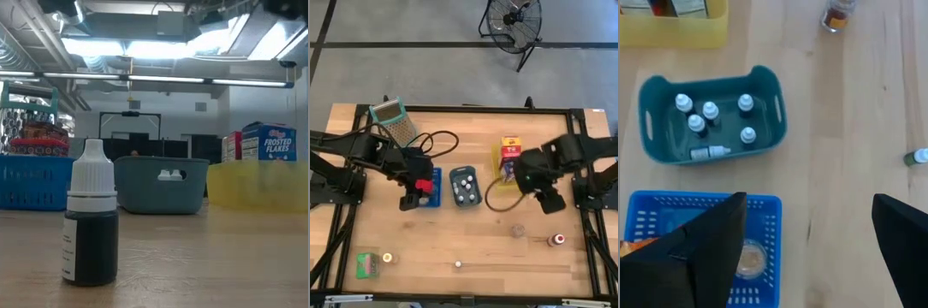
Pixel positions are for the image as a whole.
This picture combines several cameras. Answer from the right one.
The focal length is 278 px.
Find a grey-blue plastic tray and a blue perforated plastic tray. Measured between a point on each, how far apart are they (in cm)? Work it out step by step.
Grey-blue plastic tray: at (658, 140), depth ≈ 31.9 cm
Blue perforated plastic tray: at (767, 235), depth ≈ 31.8 cm
Difference in the image plane ≈ 16.7 cm
Depth difference = 31.9 - 31.8 = 0.1 cm
Total distance = √(difference in the image plane² + depth difference²) = √(16.7² + 0.1²) = 16.7 cm
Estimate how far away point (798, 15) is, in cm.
41.6
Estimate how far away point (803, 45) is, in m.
0.405
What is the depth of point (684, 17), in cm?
31.9
